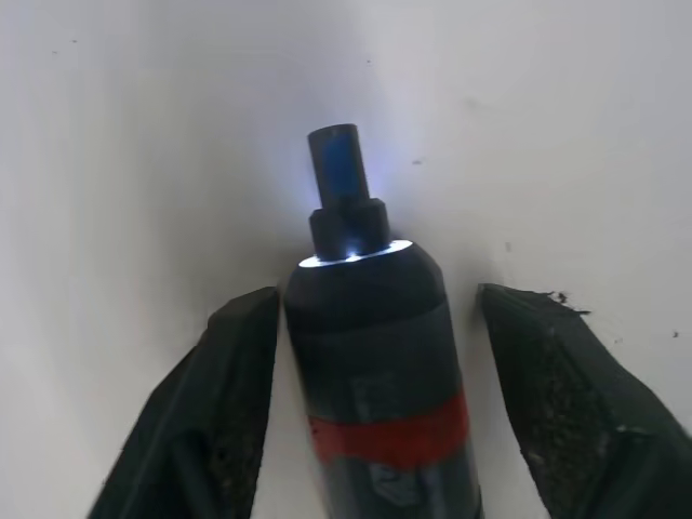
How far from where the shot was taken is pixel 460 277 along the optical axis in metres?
0.104

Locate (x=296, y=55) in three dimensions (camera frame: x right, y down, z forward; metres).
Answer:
(-0.012, -0.049, 0.100)

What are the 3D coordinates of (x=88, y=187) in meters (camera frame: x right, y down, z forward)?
(-0.066, -0.019, 0.107)

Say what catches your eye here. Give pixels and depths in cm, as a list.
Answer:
- electric screwdriver (373,357): 8.2 cm

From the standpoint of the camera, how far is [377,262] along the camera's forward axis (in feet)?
0.279

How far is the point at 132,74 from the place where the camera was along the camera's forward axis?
10.2 centimetres

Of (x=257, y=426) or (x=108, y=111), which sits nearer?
(x=257, y=426)

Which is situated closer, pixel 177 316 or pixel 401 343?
pixel 401 343

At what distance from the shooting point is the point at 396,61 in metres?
0.099

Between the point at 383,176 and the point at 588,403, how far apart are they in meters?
0.064

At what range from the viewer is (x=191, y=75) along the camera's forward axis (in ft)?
0.332

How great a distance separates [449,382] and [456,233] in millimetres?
36

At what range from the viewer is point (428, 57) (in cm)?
9.9

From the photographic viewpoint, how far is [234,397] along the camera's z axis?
6.9 cm

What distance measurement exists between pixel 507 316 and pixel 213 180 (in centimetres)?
7.5

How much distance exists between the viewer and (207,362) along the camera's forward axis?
6.9 centimetres

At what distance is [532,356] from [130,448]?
0.068m
